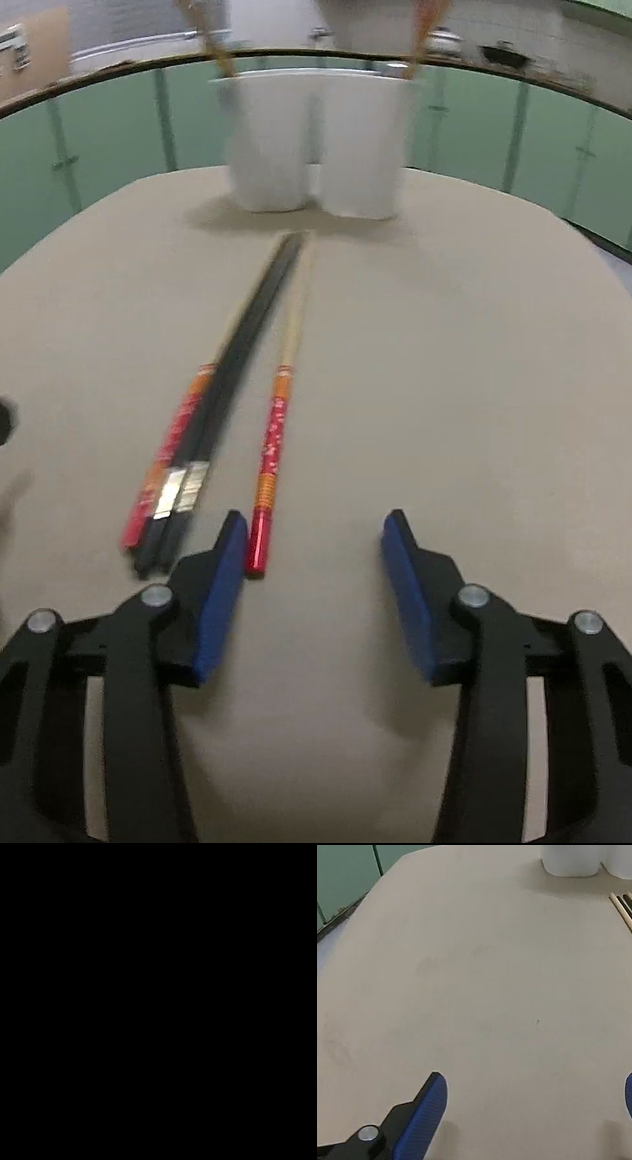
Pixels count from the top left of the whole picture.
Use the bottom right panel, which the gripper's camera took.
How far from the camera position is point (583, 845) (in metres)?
0.252

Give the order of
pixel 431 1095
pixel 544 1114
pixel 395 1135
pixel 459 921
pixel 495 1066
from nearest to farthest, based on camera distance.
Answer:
pixel 395 1135 < pixel 431 1095 < pixel 544 1114 < pixel 495 1066 < pixel 459 921

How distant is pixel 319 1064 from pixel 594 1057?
17.6 cm

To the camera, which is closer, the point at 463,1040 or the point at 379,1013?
the point at 463,1040

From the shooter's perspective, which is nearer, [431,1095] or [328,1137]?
[431,1095]

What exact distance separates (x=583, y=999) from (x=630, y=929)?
0.096 metres

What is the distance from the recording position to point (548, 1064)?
5.81 inches

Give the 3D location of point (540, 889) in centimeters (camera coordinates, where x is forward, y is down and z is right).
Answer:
(27.1, -11.7, 6.4)

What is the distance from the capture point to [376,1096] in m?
0.151

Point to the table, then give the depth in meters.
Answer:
(489, 984), 0.193 meters

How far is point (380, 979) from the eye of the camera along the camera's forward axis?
0.706ft

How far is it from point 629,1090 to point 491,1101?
69 millimetres

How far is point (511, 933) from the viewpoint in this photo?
0.741 feet

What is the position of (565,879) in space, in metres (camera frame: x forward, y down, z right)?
(0.280, -0.135, 0.095)

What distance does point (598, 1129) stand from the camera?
0.119 meters

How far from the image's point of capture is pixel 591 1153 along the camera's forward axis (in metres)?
0.112

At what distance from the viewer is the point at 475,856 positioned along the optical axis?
35.3cm

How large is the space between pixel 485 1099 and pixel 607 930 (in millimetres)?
169
